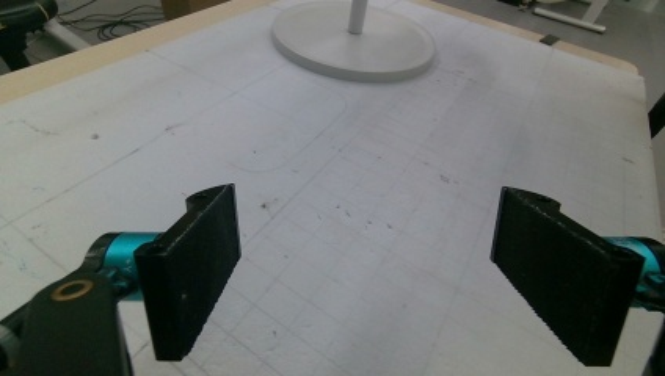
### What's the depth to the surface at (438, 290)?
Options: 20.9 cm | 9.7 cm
20.9 cm

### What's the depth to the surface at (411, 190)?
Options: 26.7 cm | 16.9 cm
26.7 cm

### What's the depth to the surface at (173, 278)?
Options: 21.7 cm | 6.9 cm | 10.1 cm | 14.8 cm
6.9 cm

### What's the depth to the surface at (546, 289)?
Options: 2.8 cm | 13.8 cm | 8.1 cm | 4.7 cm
8.1 cm

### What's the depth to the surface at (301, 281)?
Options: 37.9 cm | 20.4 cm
20.4 cm

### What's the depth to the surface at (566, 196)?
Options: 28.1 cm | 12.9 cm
28.1 cm

